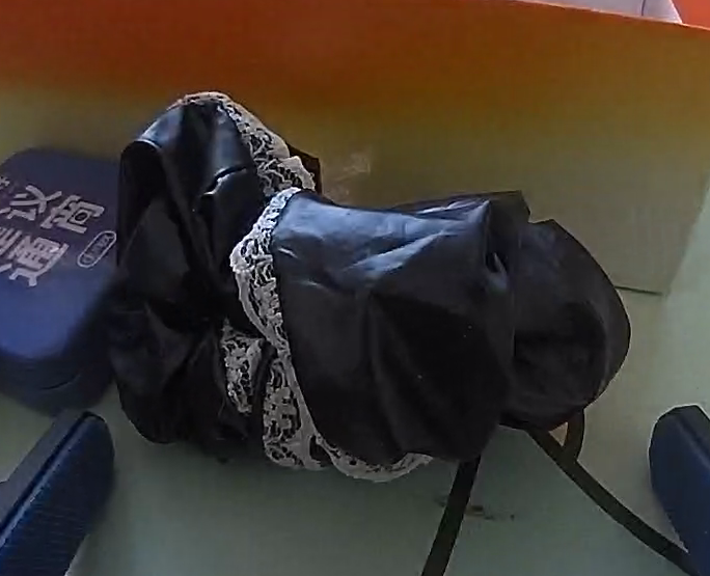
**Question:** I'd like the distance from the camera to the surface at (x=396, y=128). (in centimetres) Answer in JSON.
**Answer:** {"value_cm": 12.7}

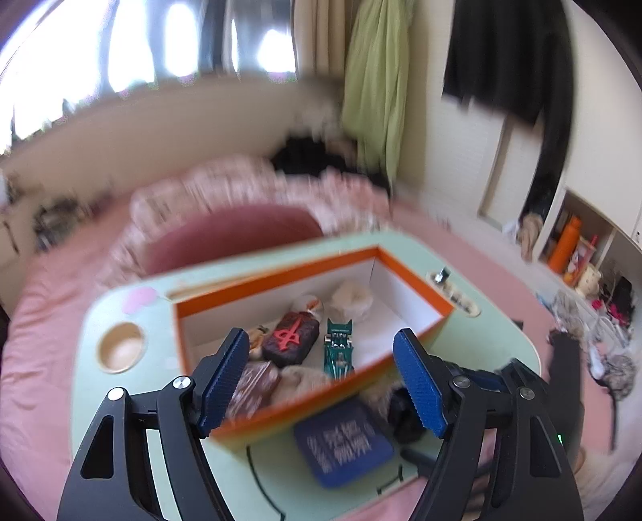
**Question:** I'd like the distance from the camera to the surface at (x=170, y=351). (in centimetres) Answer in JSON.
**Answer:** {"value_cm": 22.9}

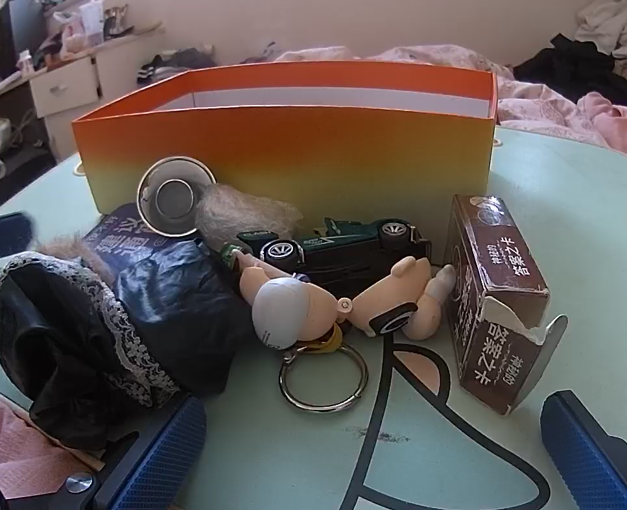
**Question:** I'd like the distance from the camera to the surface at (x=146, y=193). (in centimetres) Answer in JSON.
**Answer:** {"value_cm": 16.5}

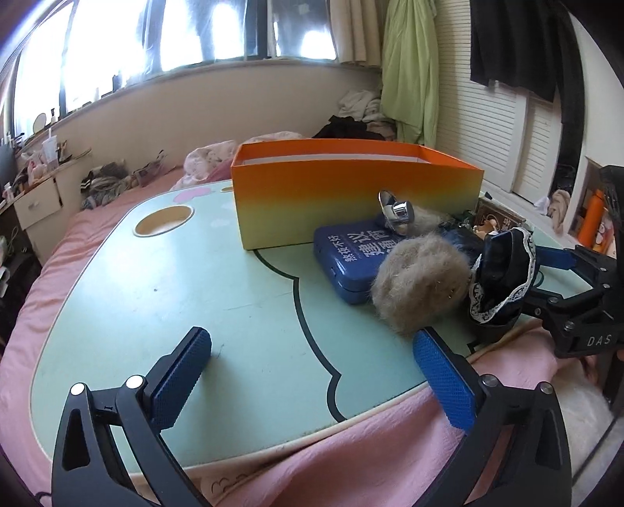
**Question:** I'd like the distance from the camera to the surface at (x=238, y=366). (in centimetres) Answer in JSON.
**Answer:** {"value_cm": 10.5}

